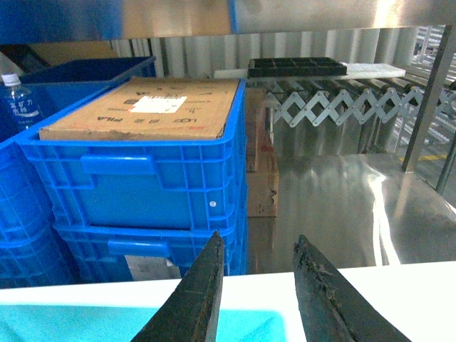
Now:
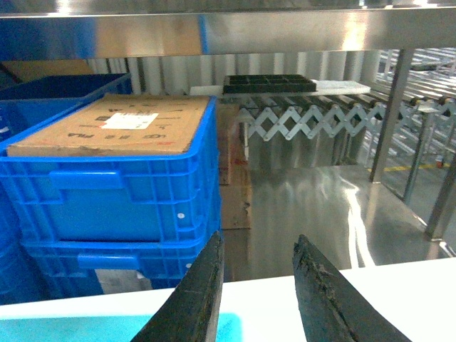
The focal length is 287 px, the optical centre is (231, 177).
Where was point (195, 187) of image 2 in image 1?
[228, 174]
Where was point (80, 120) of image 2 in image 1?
[109, 103]
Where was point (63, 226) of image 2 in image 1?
[94, 211]
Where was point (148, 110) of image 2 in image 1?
[176, 94]
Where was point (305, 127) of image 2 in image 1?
[333, 112]
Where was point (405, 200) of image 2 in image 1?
[438, 191]
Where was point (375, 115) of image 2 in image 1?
[409, 100]
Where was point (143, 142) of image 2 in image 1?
[174, 127]
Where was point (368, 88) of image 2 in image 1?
[403, 72]
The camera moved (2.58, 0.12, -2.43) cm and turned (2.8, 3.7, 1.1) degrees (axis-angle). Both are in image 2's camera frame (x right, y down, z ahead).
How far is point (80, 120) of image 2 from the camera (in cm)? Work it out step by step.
Same point in image 1: (109, 103)
Lens distortion: small
Without the rotation = (109, 103) rotated by (-2.8, -3.7, -1.1) degrees = (87, 118)
Shift in x = 87 - 80 = 7 px, too small to triangulate
Estimated depth ≈ 60.4 cm
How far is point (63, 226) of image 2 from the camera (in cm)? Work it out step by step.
Same point in image 1: (94, 211)
Lens distortion: small
Without the rotation = (94, 211) rotated by (-2.8, -3.7, -1.1) degrees = (70, 230)
Shift in x = 70 - 63 = 7 px, too small to triangulate
Estimated depth ≈ 47.3 cm
